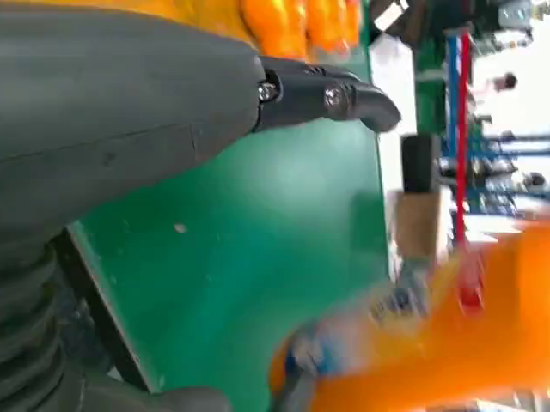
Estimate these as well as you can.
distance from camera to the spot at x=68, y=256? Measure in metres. Maybe 0.295m.
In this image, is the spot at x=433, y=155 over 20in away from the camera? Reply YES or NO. YES
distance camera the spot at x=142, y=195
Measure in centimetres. 35.2cm.
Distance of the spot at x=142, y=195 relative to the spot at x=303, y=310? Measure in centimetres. They're about 39.1cm apart.
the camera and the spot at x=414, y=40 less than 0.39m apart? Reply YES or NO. NO
